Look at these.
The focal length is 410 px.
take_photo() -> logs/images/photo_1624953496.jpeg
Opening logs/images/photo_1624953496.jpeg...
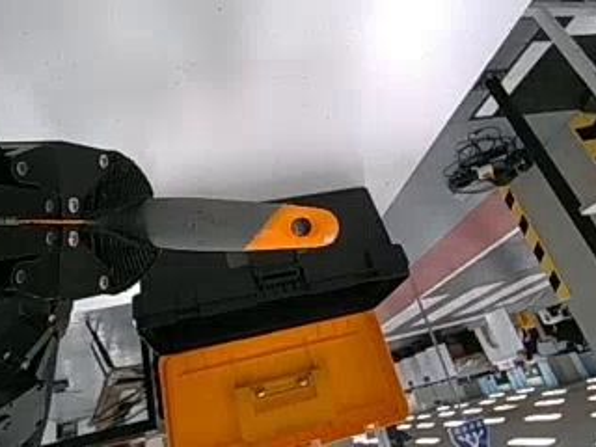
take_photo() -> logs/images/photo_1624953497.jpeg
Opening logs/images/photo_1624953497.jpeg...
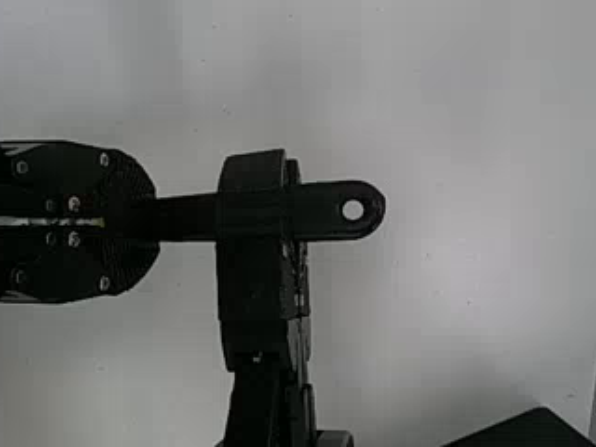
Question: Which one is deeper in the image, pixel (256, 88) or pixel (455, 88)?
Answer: Probably pixel (455, 88).

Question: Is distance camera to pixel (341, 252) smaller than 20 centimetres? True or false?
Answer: false

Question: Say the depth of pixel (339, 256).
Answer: I'd say 30.2 centimetres.

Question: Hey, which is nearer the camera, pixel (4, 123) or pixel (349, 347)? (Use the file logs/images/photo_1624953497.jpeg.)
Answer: Pixel (4, 123), it seems.

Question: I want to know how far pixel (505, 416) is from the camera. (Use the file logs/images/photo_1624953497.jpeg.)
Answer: Roughly 41.8 centimetres.

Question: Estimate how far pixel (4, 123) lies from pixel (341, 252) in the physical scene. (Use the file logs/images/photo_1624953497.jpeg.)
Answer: Around 22.6 centimetres.

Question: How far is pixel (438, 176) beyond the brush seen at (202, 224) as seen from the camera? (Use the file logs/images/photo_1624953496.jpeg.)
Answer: 219.4 centimetres.

